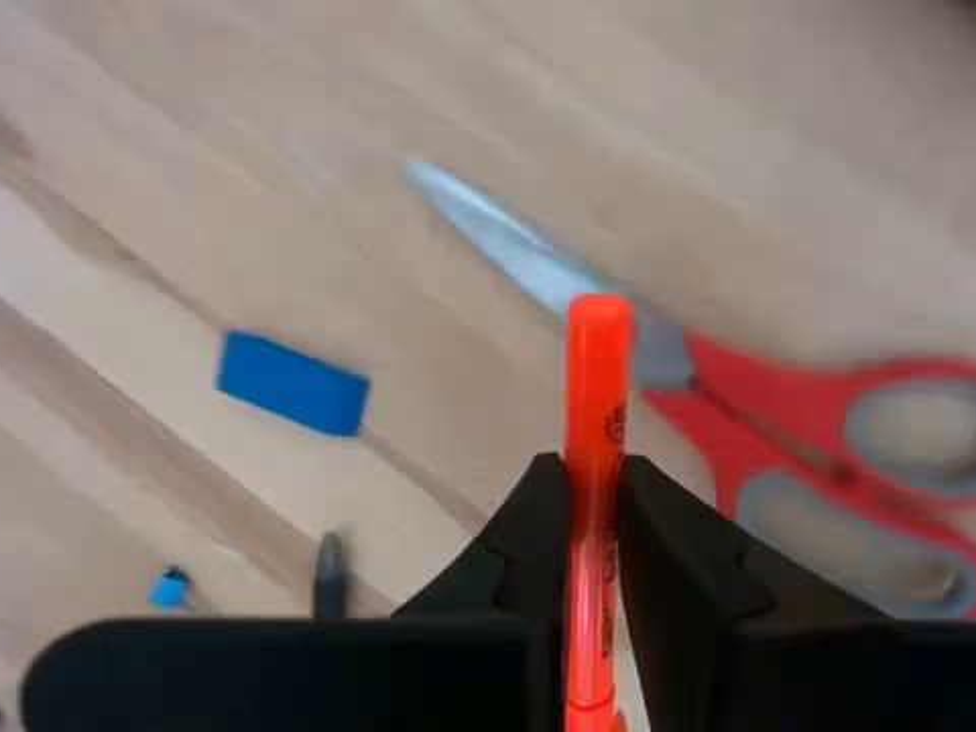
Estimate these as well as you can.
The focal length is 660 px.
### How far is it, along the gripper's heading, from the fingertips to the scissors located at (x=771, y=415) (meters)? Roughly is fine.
0.07 meters ahead.

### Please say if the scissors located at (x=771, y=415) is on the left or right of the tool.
Right, I think.

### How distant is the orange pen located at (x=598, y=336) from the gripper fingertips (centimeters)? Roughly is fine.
About 3 centimeters from the orange pen located at (x=598, y=336).

